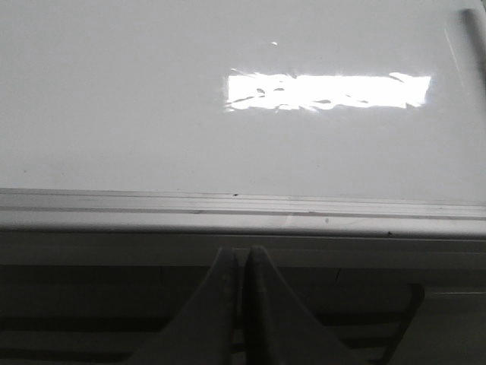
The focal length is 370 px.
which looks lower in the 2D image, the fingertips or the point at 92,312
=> the point at 92,312
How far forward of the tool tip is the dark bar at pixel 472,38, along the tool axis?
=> approx. 166 mm
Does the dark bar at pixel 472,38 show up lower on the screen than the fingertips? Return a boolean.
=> false
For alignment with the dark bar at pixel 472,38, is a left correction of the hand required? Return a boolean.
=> false
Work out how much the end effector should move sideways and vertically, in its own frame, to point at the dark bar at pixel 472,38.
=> 155 mm to the right, then 64 mm up
